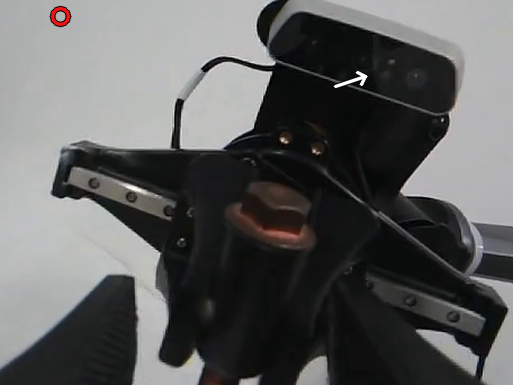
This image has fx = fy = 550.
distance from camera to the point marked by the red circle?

69 centimeters

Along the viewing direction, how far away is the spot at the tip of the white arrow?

21 centimeters

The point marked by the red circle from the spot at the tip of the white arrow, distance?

59 centimeters

